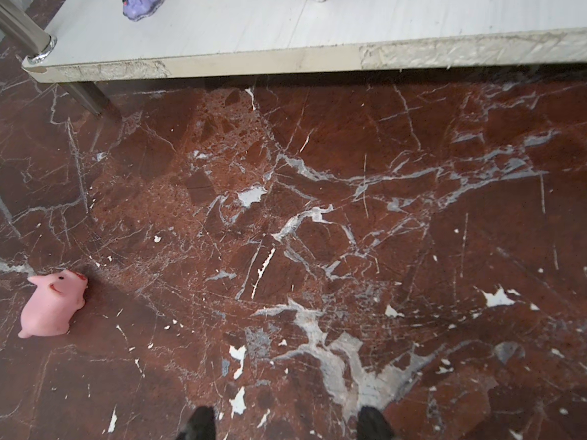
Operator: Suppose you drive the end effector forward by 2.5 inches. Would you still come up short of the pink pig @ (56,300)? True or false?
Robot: true
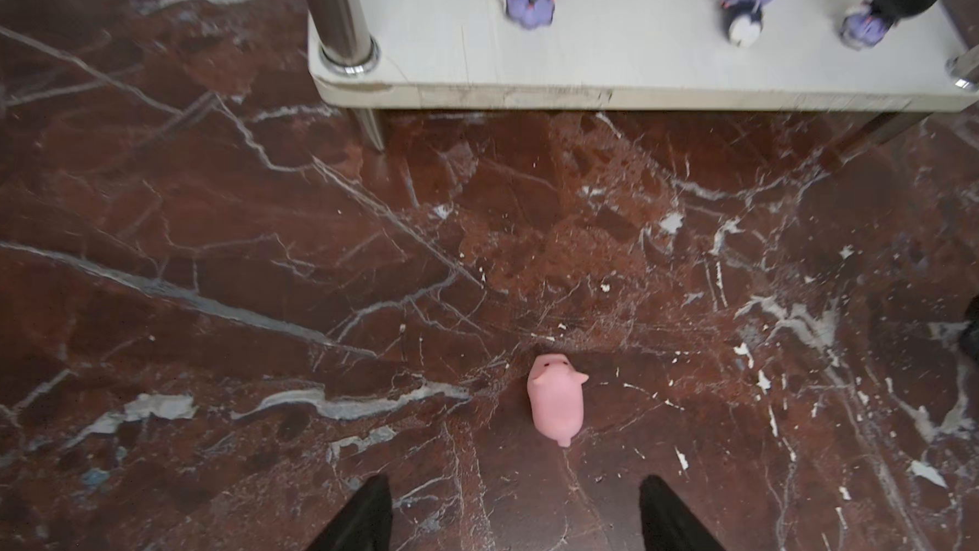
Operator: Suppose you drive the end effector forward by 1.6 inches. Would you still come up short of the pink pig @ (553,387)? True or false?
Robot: true
